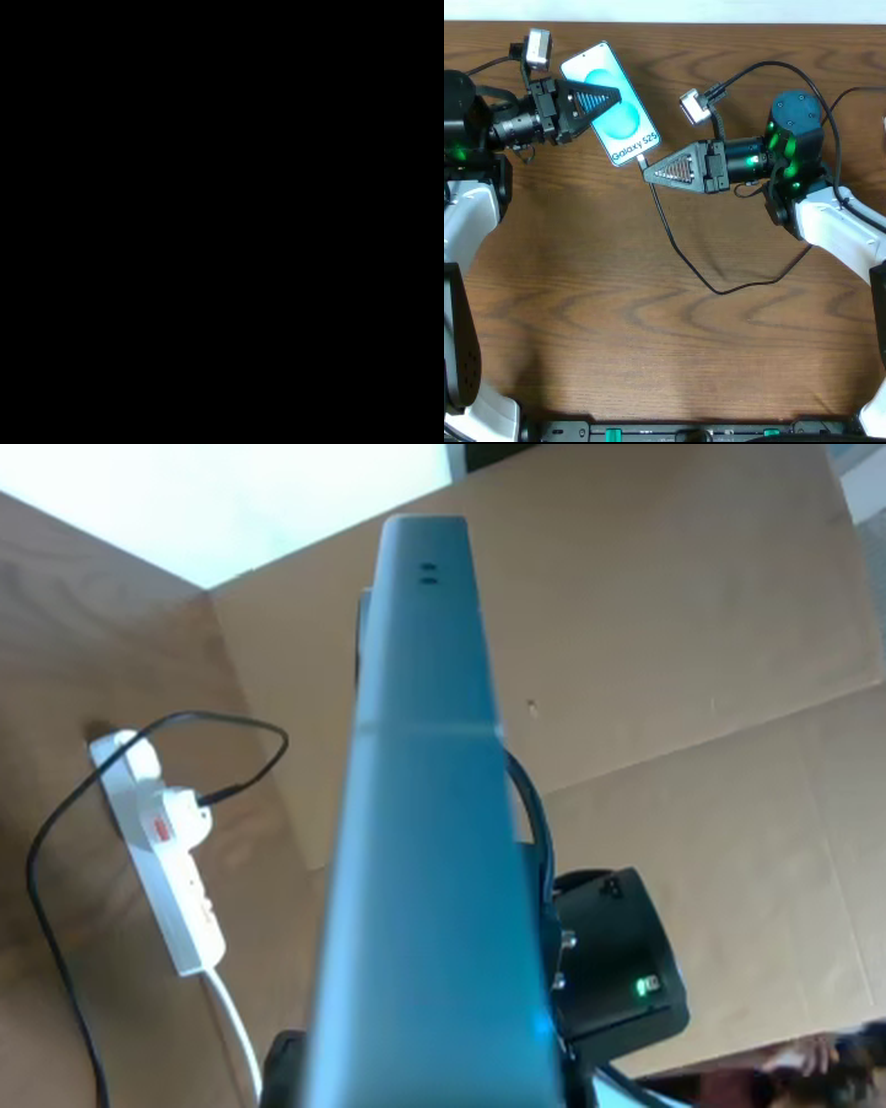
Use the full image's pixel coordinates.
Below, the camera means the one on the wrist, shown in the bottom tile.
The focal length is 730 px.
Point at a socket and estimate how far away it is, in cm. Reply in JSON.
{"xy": [175, 872], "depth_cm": 59.7}
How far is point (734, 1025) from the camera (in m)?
0.93
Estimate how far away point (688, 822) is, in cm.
91.5
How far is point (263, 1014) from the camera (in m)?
0.74
